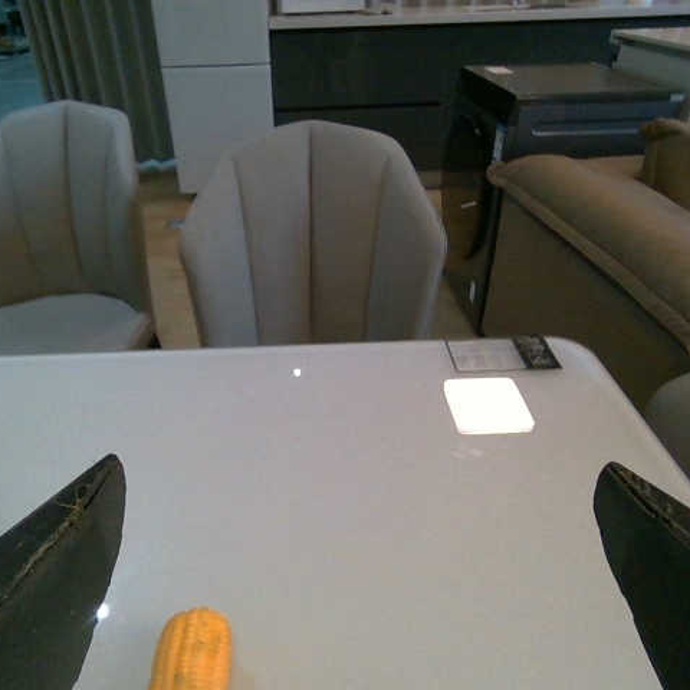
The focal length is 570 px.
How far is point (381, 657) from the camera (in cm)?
42.4
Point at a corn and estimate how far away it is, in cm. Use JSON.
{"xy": [194, 643], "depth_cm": 36.7}
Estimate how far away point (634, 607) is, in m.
0.09
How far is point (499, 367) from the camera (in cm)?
74.6
